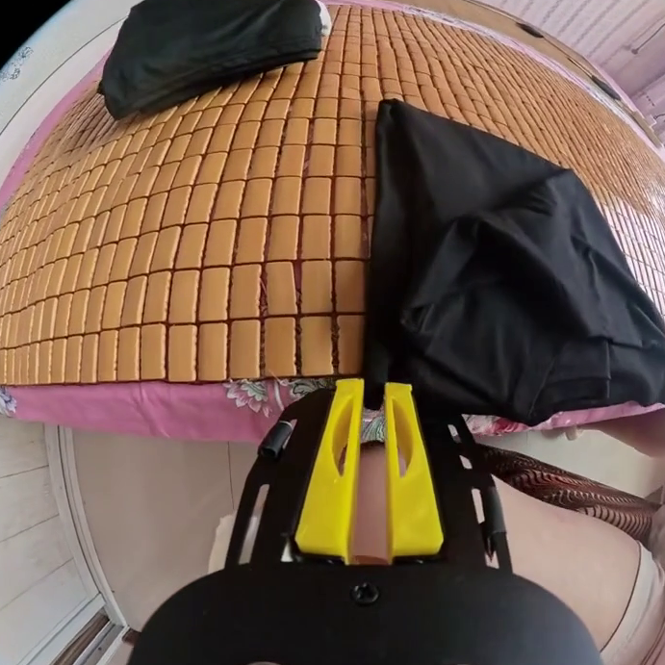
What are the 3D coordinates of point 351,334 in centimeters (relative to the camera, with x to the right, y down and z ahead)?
(1.2, 0.1, 16.8)

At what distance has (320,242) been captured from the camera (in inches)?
7.23

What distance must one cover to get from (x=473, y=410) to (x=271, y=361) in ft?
0.462

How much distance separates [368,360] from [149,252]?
0.184 meters

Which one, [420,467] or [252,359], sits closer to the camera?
[420,467]

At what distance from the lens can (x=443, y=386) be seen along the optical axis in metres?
0.162

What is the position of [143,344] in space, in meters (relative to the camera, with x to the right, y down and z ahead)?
(-0.133, 0.003, 0.168)

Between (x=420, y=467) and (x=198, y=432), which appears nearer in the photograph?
(x=420, y=467)

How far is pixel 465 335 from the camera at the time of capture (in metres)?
0.163

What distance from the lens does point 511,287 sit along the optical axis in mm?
166

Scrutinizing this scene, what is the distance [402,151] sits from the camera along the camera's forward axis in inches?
7.98

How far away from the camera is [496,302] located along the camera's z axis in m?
0.167

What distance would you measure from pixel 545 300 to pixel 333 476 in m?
0.191

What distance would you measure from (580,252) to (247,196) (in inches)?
11.89

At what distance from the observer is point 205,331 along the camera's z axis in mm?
171

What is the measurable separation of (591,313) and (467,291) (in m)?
0.127

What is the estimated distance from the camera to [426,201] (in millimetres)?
187

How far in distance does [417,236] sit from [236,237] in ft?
0.417

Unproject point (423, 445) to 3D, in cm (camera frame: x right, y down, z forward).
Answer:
(2.9, 3.6, 7.8)

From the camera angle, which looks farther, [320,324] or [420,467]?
[320,324]

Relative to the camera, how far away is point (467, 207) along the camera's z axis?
18.7 centimetres
